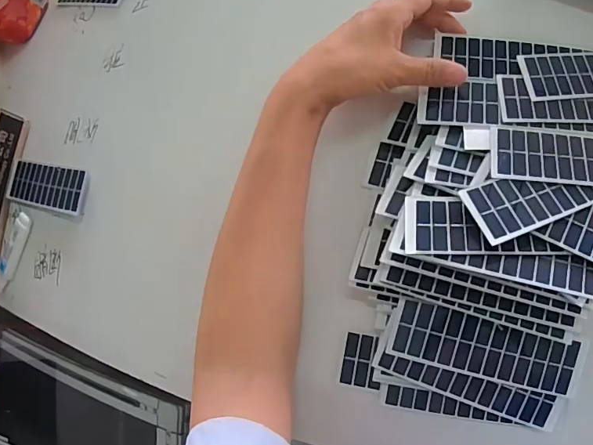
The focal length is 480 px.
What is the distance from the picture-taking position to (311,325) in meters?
0.362

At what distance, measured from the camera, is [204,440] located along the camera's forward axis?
0.259m

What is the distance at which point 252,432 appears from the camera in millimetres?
261

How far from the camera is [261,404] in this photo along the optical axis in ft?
0.990

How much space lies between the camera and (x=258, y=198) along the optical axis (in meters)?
0.314

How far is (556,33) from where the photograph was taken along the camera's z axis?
33.0cm

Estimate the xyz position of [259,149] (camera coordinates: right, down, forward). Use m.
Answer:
(-0.025, -0.047, 0.313)

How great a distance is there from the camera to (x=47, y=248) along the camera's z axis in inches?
17.99

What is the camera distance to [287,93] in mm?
305

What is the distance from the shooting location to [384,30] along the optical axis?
310 mm
